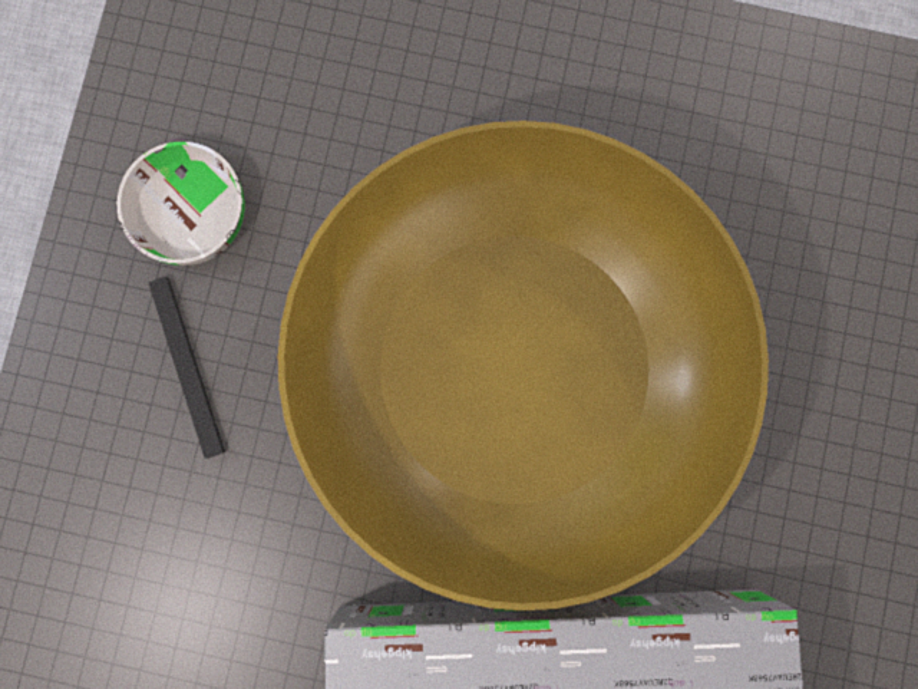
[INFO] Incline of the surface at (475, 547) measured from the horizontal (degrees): 44
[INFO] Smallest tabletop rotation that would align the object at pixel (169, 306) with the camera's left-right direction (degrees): 70
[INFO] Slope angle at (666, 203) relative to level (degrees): 73
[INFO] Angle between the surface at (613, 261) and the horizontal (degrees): 32
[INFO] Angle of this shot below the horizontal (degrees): 84
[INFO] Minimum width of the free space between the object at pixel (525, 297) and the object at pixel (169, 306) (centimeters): 5.9
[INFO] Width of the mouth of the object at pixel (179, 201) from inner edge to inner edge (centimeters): 6.0
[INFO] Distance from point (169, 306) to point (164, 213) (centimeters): 5.1
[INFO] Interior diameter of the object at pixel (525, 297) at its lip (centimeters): 21.5
